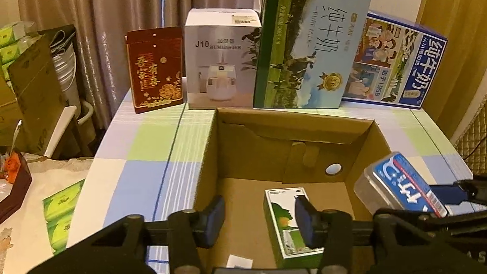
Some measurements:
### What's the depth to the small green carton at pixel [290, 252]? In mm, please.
245 mm

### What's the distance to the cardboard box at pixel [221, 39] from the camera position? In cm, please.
41.0 cm

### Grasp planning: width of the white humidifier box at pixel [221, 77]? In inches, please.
2.2 in

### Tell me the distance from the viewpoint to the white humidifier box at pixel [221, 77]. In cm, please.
46.0 cm

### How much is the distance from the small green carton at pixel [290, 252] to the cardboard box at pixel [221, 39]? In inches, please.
13.8 in

